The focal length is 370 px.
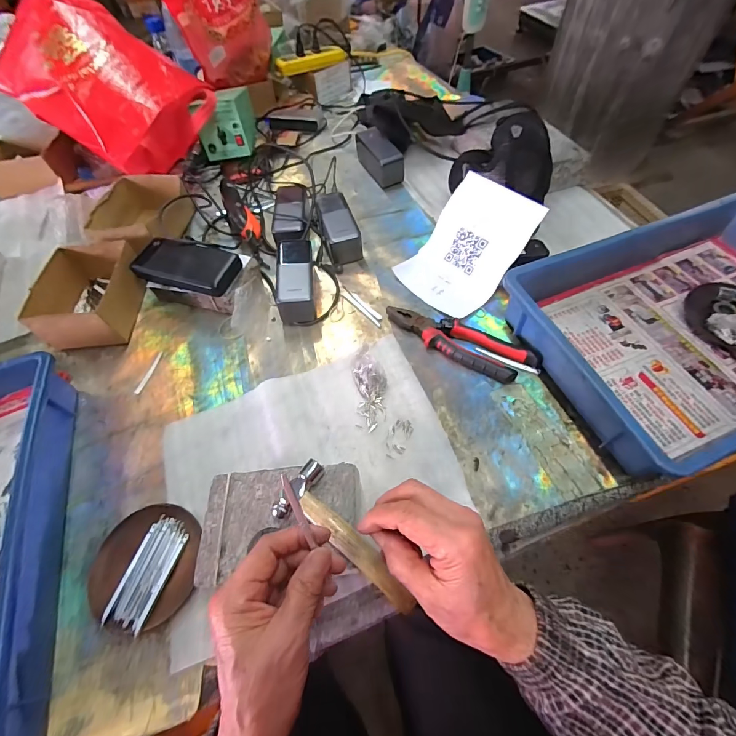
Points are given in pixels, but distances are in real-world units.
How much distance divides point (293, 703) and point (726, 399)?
0.57 metres

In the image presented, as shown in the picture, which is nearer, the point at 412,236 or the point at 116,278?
the point at 116,278

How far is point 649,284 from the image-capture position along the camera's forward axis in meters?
0.57

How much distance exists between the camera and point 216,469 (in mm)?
445

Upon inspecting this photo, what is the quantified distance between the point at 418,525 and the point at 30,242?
0.87 meters

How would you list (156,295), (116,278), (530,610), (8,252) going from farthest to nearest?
(8,252) > (156,295) > (116,278) > (530,610)

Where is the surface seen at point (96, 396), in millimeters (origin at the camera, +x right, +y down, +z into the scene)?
(-385, 41, 520)

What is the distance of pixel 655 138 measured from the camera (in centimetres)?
154.3

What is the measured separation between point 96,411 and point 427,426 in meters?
0.45

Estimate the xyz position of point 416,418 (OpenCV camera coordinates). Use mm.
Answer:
(61, 64, 467)

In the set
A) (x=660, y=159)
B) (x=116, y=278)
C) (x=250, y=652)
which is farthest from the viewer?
(x=660, y=159)

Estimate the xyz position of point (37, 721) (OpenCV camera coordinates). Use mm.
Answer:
(-291, 311, 324)

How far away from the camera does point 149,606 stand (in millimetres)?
364

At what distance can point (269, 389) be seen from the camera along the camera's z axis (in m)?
0.49

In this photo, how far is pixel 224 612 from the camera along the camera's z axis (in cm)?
22.7

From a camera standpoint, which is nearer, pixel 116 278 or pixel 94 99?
pixel 116 278

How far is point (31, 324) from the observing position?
50.4 cm

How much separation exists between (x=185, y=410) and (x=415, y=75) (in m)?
1.11

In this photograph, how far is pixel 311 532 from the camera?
0.26 m

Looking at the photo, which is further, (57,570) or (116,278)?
(116,278)

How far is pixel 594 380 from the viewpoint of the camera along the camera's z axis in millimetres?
397

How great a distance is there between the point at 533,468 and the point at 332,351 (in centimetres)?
30.3

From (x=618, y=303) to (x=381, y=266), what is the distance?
364 millimetres
